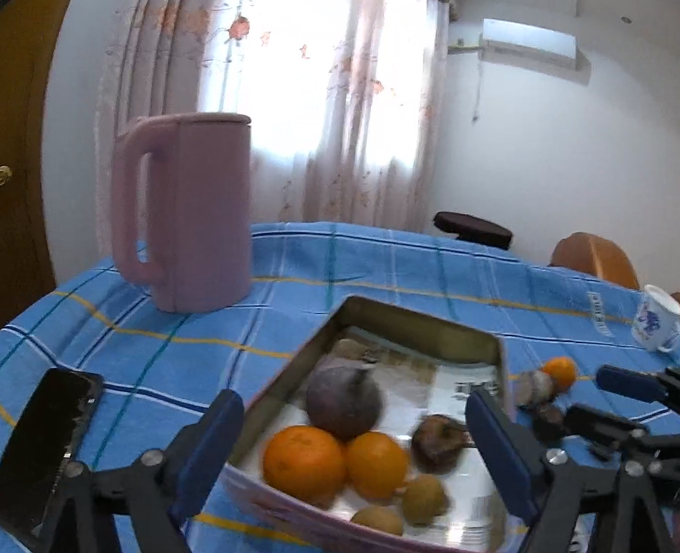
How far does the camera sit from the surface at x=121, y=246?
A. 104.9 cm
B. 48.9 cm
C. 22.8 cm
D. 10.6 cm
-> C
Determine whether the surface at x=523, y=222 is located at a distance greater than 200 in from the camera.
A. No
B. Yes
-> A
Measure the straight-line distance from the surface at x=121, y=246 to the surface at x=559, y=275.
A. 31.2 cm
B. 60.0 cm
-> B
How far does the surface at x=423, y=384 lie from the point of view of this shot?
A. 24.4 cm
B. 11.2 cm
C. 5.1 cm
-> A
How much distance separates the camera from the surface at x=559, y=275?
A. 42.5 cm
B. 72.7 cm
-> A
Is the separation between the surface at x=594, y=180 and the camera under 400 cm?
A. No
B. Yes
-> B
